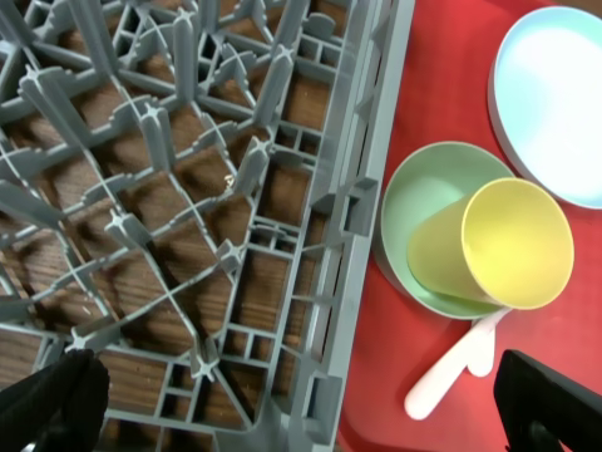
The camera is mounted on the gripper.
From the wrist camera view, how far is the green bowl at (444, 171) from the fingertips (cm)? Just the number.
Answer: 24.6
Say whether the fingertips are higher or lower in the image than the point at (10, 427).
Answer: higher
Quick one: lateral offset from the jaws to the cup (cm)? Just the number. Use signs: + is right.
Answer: 13.0
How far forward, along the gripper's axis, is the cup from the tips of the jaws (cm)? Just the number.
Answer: 17.2
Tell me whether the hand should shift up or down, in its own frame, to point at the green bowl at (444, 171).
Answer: down
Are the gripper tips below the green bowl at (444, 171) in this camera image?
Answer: yes
